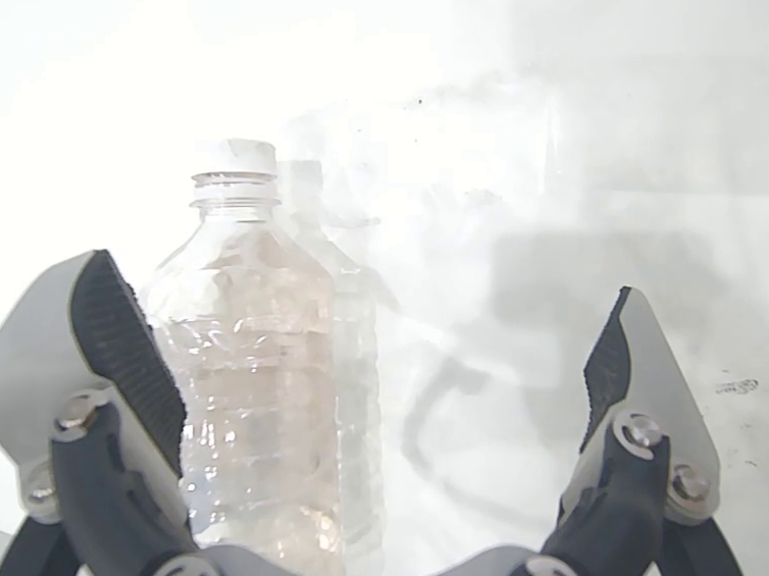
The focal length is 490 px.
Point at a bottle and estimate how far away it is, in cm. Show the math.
Position in the image: (354, 352)
Edges: (317, 162), (382, 542)
Size in pixels = sqrt((382 - 317)^2 + (542 - 162)^2) = 386 px
Real size ≈ 16.3 cm
Distance = focal length * real size / size in pixels = 490 * 16.3 / 386 = 20.7 cm
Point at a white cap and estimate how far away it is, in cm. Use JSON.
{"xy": [222, 157], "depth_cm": 16.2}
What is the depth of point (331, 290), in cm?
19.8
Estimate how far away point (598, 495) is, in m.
0.072
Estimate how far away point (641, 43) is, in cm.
16.1
